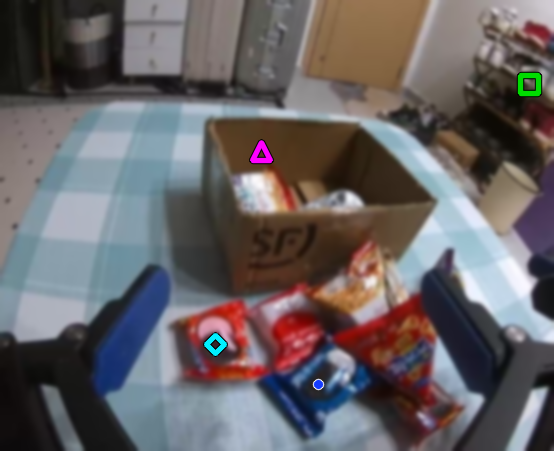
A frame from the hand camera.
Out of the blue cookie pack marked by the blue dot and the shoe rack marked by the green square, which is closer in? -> the blue cookie pack
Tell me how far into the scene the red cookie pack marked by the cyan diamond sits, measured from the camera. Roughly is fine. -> 22 cm
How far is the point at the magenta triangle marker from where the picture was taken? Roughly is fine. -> 35 cm
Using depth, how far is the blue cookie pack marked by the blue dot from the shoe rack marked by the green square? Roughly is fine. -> 159 cm
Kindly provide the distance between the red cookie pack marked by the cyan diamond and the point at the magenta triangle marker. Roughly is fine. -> 22 cm
